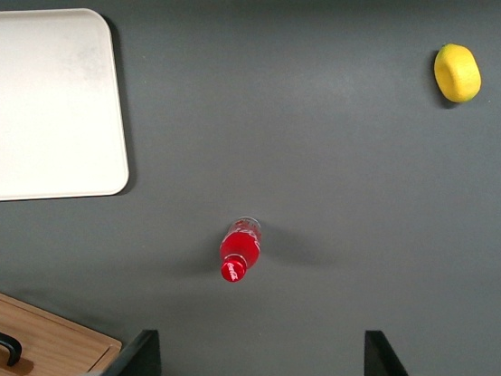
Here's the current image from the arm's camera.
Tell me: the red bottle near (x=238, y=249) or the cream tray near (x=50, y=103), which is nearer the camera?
The red bottle is in front.
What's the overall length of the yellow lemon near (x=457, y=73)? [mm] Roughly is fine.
It's 87 millimetres long.
